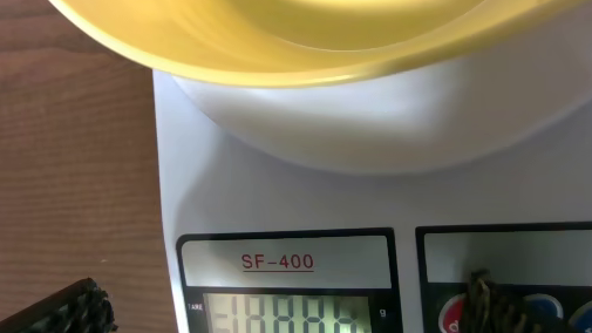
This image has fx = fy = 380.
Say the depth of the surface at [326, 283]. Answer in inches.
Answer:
Depth: 4.2 in.
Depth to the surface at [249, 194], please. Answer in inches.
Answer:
The surface at [249, 194] sits about 4.4 in away.
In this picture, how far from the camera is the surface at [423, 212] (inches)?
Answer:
It's 3.9 in away.
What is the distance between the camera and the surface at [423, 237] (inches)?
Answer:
3.9 in.
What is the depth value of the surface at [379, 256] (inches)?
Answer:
I'd say 4.0 in.
